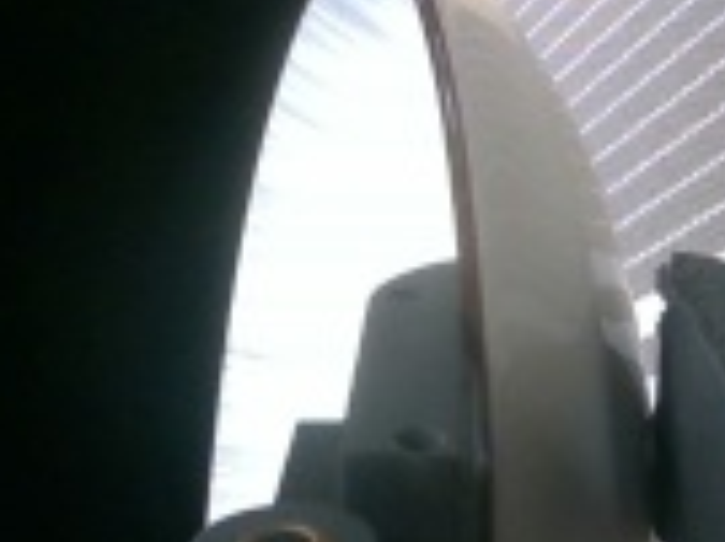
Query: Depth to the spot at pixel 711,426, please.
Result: 8.3cm.
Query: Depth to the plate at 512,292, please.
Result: 9.0cm.
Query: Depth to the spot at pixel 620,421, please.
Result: 9.3cm.
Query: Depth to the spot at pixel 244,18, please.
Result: 143.4cm.
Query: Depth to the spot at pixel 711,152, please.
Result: 30.1cm.
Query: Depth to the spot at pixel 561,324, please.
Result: 9.2cm.
